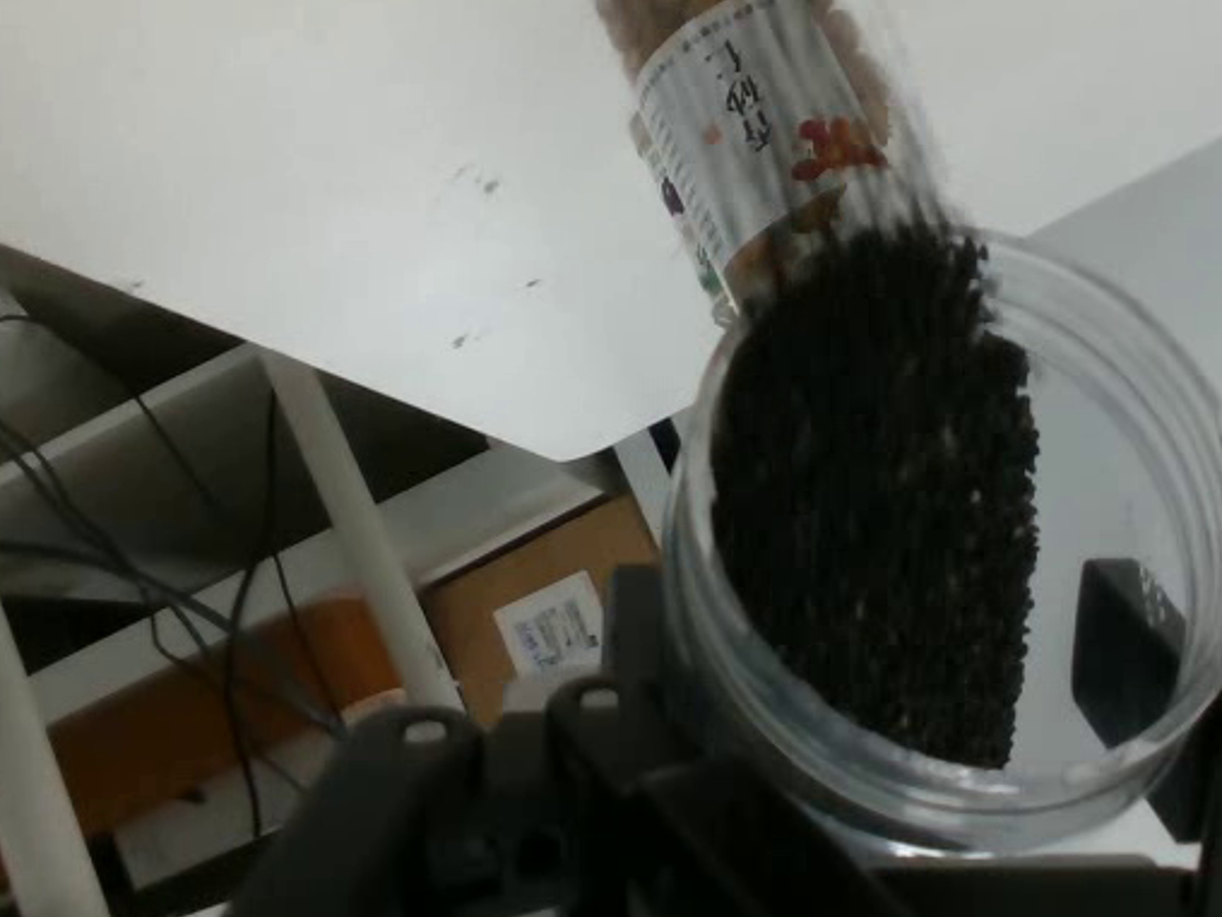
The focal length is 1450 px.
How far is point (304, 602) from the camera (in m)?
1.268
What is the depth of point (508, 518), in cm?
129.9
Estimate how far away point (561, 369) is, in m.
0.693
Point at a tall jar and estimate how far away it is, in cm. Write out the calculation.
Location: (761, 92)
Endpoints: (636, 99), (854, 24)
Apparent size = sqrt((854 - 636)^2 + (99 - 24)^2) = 231 px
Physical size ≈ 6.0 cm
Distance from the camera = focal length * physical size / apparent size = 1450 * 6.0 / 231 = 37.7 cm
